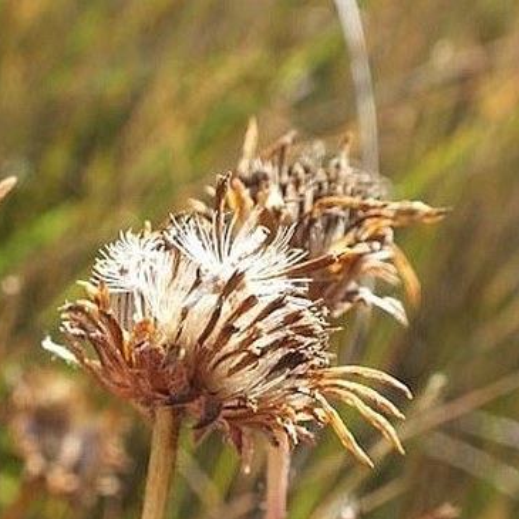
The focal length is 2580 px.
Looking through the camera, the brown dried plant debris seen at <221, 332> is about 19.1 centimetres away.
